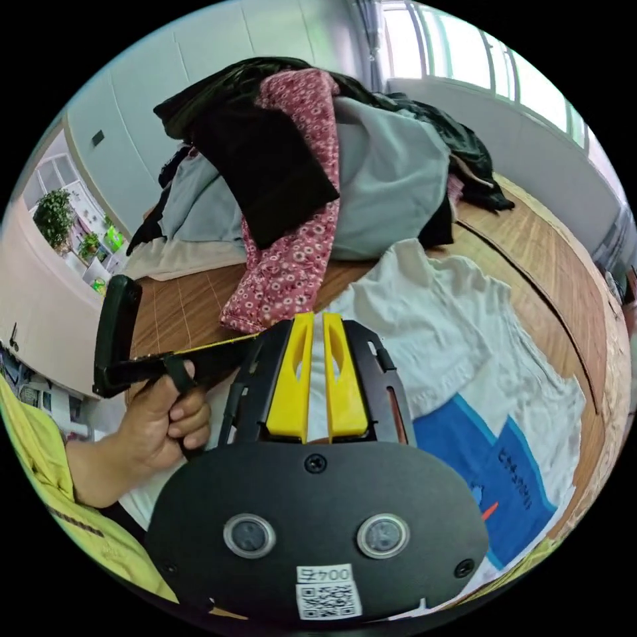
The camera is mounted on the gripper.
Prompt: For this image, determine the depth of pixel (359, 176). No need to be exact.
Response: ~0.24m

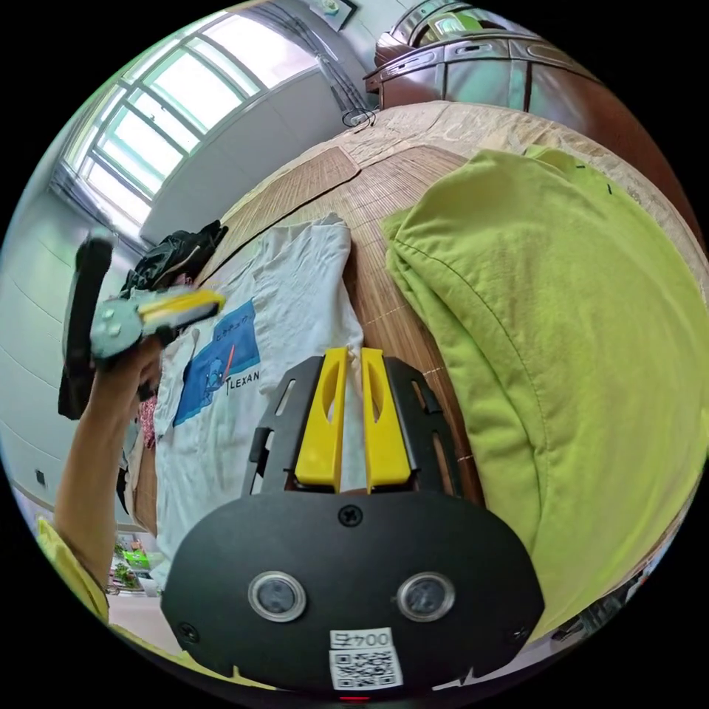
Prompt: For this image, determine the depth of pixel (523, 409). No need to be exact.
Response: ~0.09m

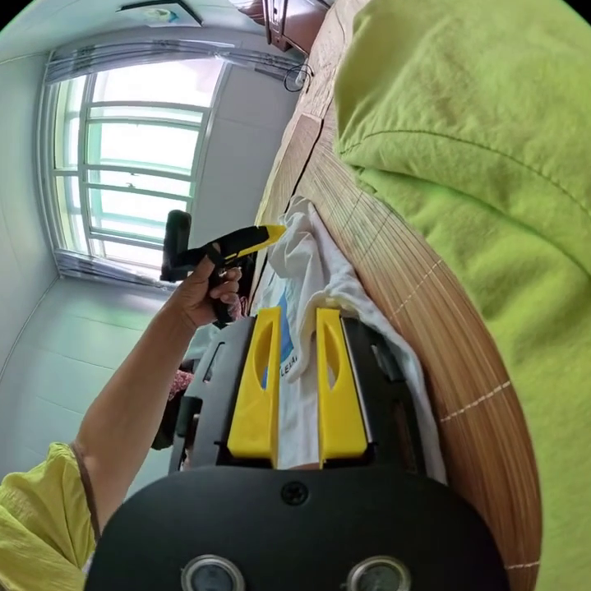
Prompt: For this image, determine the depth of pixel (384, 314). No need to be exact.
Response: ~0.15m

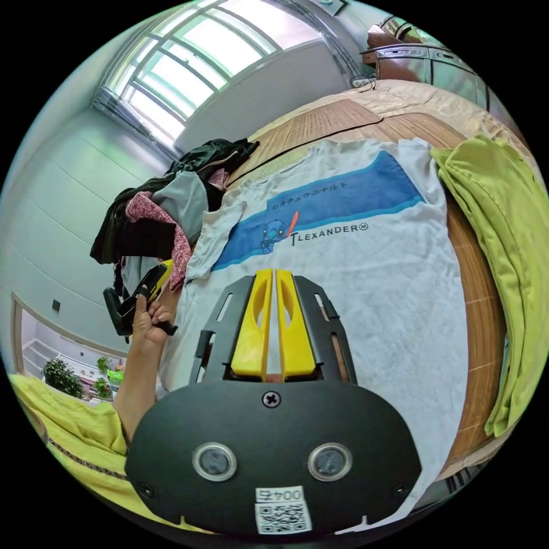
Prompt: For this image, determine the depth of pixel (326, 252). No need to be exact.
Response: ~0.22m

